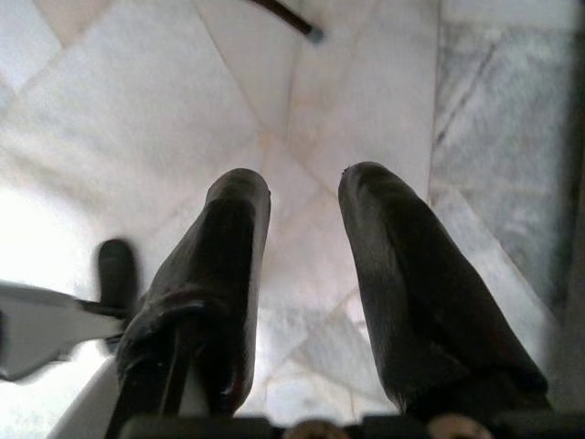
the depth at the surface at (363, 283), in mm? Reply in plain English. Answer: The camera is separated from the surface at (363, 283) by 89 mm.
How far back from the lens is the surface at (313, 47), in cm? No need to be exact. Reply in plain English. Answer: The camera is separated from the surface at (313, 47) by 64 cm.
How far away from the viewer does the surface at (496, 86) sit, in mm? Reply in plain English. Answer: The range from the camera to the surface at (496, 86) is 659 mm.
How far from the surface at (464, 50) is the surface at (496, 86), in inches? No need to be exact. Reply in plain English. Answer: Between the surface at (496, 86) and the surface at (464, 50), the distance is 3 in.
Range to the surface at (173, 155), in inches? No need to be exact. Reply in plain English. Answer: Relative to the camera, the surface at (173, 155) sits at a depth of 25 in.
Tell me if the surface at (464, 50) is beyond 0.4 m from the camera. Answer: yes
